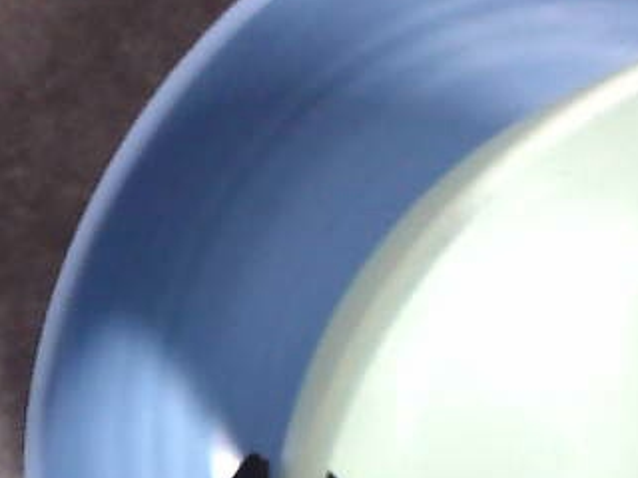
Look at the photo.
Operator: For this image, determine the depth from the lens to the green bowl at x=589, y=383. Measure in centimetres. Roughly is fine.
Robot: 17 centimetres
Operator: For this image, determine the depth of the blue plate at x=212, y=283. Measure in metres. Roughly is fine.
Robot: 0.16 metres
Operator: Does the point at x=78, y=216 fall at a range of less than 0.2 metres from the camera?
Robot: yes
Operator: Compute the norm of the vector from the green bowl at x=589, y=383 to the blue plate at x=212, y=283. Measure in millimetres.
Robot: 72 millimetres
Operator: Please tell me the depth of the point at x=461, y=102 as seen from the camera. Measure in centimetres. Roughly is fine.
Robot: 17 centimetres
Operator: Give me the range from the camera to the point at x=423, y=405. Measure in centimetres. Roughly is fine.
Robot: 16 centimetres
